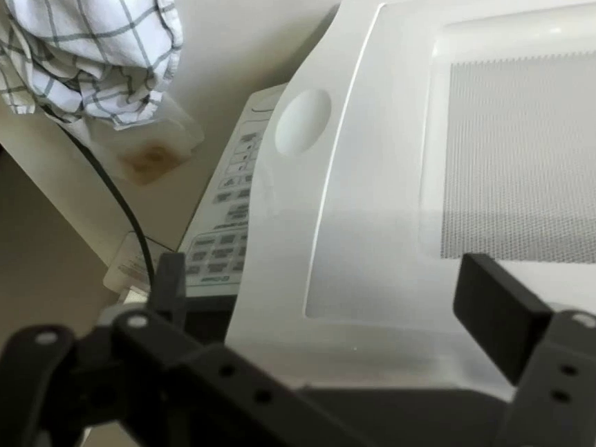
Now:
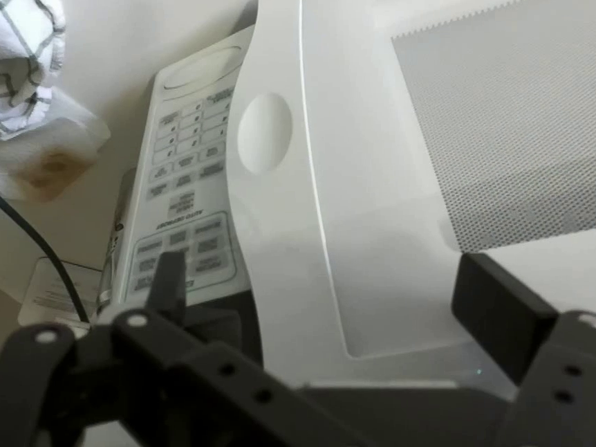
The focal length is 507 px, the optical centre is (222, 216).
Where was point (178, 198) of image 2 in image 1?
[236, 207]
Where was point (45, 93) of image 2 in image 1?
[157, 96]
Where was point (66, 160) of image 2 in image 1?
[164, 154]
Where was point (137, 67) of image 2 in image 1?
[236, 86]
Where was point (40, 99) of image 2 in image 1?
[151, 101]
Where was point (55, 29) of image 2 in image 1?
[173, 46]
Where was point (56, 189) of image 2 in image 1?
[152, 177]
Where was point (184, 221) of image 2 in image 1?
[236, 227]
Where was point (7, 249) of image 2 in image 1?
[105, 219]
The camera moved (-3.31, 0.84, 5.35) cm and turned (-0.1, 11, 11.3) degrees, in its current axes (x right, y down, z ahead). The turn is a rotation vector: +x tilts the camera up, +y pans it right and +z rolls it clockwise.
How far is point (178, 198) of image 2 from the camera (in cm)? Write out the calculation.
Same point in image 1: (236, 207)
Lens distortion: small
With the camera's turn undone = (236, 207) rotated by (0.1, -11, -11.3) degrees = (136, 213)
Disparity in x = 136 − 178 = -42 px
Pixels from centre = 136 − 222 = -86 px
Depth = (focal length × move right − pixels from centre × move ahead) ÷ disparity = (507 × (-3.31) − (-86) × 5.35) ÷ (-42) = (-1678.17 − (-460.1)) ÷ (-42) = -1218.07 ÷ (-42) = 29.0 cm
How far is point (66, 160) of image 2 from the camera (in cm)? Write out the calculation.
Same point in image 1: (164, 154)
Lens distortion: small
With the camera's turn undone = (164, 154) rotated by (0.1, -11, -11.3) degrees = (51, 173)
Disparity in x = 51 − 66 = -15 px
Pixels from centre = 51 − 222 = -171 px
Depth = (focal length × move right − pixels from centre × move ahead) ÷ disparity = (507 × (-3.31) − (-171) × 5.35) ÷ (-15) = (-1678.17 − (-914.85)) ÷ (-15) = -763.32 ÷ (-15) = 50.9 cm
